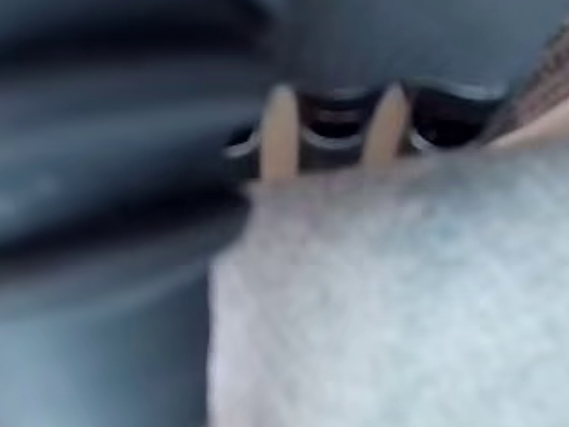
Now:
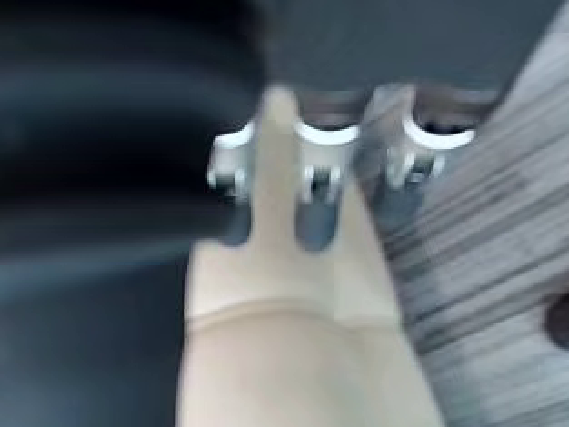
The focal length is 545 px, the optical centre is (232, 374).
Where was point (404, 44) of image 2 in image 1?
on the gripper
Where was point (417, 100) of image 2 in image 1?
on the gripper
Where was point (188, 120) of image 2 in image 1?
on the gripper
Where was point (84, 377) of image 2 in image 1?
on the gripper
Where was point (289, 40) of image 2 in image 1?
on the gripper
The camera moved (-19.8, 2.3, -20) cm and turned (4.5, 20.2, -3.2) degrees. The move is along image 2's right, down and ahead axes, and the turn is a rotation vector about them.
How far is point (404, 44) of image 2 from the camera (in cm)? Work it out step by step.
In image 1: it moves with the camera, so can't triangulate
Estimated depth: about 6.6 cm
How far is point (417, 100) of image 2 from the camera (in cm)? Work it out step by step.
In image 1: it moves with the camera, so can't triangulate
Estimated depth: about 11.5 cm
